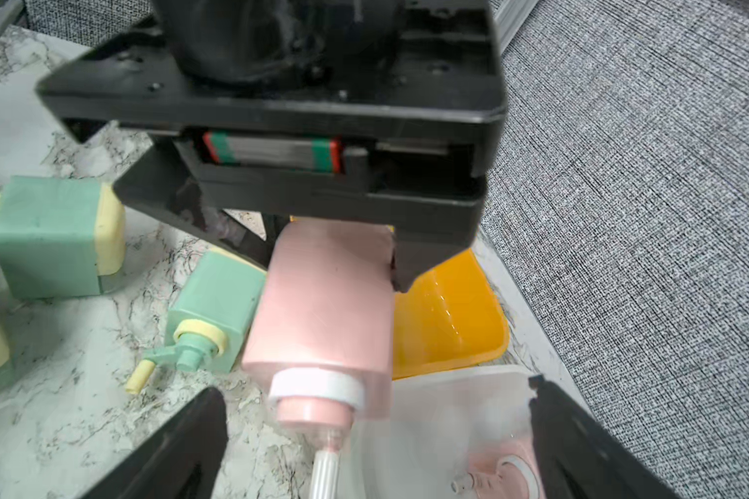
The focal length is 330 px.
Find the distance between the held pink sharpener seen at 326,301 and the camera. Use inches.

4.3 inches.

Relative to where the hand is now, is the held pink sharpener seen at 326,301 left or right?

Left.

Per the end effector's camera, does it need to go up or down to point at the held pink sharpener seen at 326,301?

Up.

